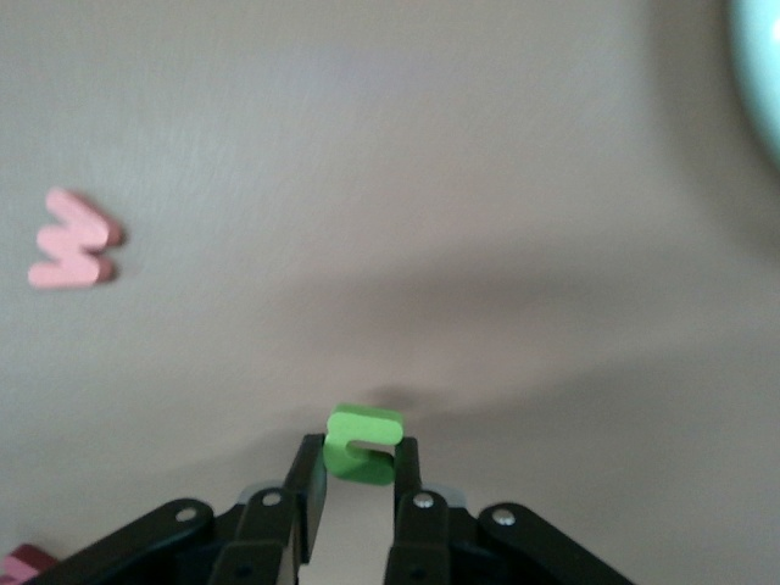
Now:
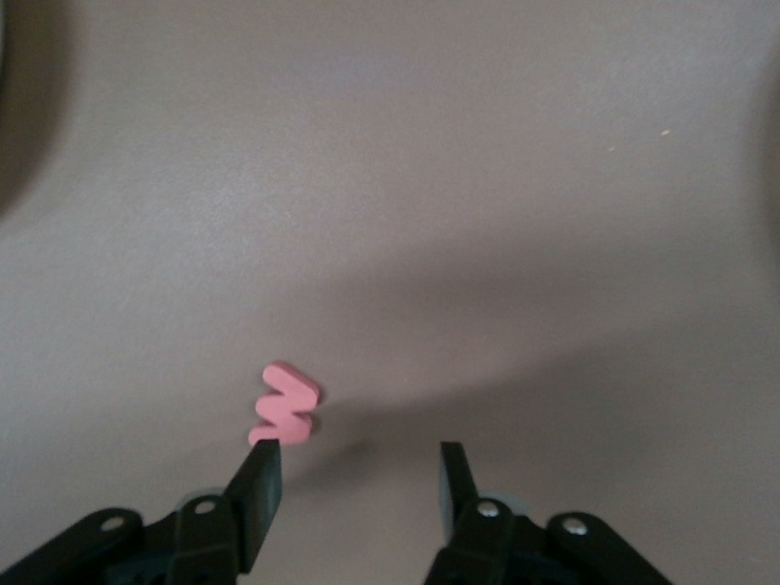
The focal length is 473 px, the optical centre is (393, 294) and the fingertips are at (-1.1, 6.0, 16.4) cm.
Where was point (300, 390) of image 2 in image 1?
[88, 225]
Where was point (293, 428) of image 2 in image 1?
[78, 268]
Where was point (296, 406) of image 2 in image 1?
[82, 243]
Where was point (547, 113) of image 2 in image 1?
out of view
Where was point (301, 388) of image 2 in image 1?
[89, 222]
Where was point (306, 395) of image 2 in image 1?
[95, 232]
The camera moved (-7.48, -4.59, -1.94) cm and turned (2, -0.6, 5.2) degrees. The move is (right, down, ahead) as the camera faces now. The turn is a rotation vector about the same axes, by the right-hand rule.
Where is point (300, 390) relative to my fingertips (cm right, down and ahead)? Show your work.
Same point in image 1: (88, 225)
Lens distortion: small
Corrected for the turn = (88, 225) rotated by (-2, 0.6, -5.2) degrees = (92, 270)
Disparity in x = 92 - 300 = -208 px
Pixels from centre = 92 - 393 = -301 px
Depth = (focal length × move right - pixels from centre × move ahead) / disparity = (473 × (-7.48) - (-301) × (-1.94)) / (-208) = (-3538.04 - 583.94) / (-208) = -4121.98 / (-208) = 19.8 cm
Right of the camera = (x - centre x) × depth / focal length = (300 - 393) × 19.8 / 473 = -3.9 cm
Down from the camera = (y - centre y) × depth / focal length = (390 - 294) × 19.8 / 473 = 4.0 cm
From the fingertips = (right, down, depth) - fingertips = (-3.9, 4.0, 19.8) - (-1.1, 6.0, 16.4) = (-2.8, -2.0, 3.4) cm
If I closed now, would that point be between the fingertips? no
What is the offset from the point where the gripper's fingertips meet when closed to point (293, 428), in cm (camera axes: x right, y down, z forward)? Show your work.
Same point in image 1: (78, 268)
Lens distortion: small
Corrected for the turn = (78, 268) rotated by (-2, 0.6, -5.2) degrees = (85, 313)
Disparity in x = 85 - 293 = -208 px
Pixels from centre = 85 - 393 = -308 px
Depth = (focal length × move right - pixels from centre × move ahead) / disparity = (473 × (-7.48) - (-308) × (-1.94)) / (-208) = (-3538.04 - 597.52) / (-208) = -4135.56 / (-208) = 19.9 cm
Right of the camera = (x - centre x) × depth / focal length = (293 - 393) × 19.9 / 473 = -4.2 cm
Down from the camera = (y - centre y) × depth / focal length = (428 - 294) × 19.9 / 473 = 5.6 cm
From the fingertips = (right, down, depth) - fingertips = (-4.2, 5.6, 19.9) - (-1.1, 6.0, 16.4) = (-3.1, -0.4, 3.5) cm
If I closed now, would that point be between the fingertips? no
